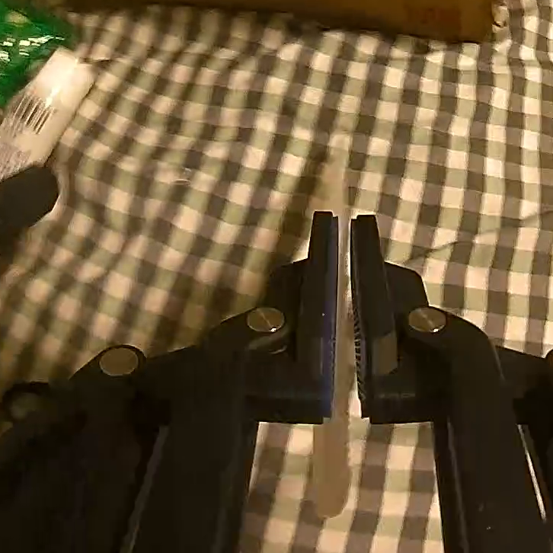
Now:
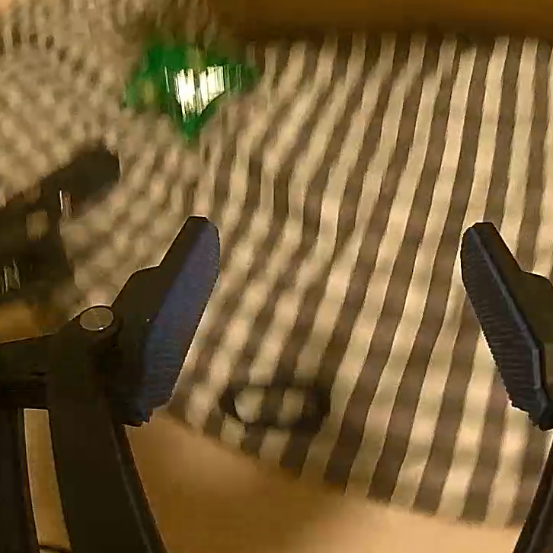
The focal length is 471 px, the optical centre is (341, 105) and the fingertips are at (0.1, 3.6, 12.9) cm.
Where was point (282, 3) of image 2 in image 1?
out of view
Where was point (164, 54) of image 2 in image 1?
out of view
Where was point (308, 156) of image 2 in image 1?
[103, 139]
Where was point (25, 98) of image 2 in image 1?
out of view
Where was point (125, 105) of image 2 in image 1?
out of view
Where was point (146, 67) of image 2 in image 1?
out of view
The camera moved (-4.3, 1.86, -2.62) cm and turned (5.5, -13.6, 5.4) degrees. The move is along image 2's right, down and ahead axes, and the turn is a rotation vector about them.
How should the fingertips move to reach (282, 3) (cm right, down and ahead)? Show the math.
In image 1: out of view, so can't triangulate
Depth by eye ≈ 27.5 cm
Right of the camera ≈ -3.5 cm
Down from the camera ≈ -6.1 cm
Offset = (right, down, depth) − fingertips = (-3.5, -6.1, 27.5) − (0.1, 3.6, 12.9) = (-3.6, -9.7, 14.6) cm
If I closed now, would that point be between the fingertips? no
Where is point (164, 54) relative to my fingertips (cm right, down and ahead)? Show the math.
In image 1: out of view, so can't triangulate
Depth by eye ≈ 30.9 cm
Right of the camera ≈ -12.3 cm
Down from the camera ≈ -3.5 cm
Offset = (right, down, depth) − fingertips = (-12.3, -3.5, 30.9) − (0.1, 3.6, 12.9) = (-12.4, -7.1, 18.0) cm
If I closed now, would that point be between the fingertips? no
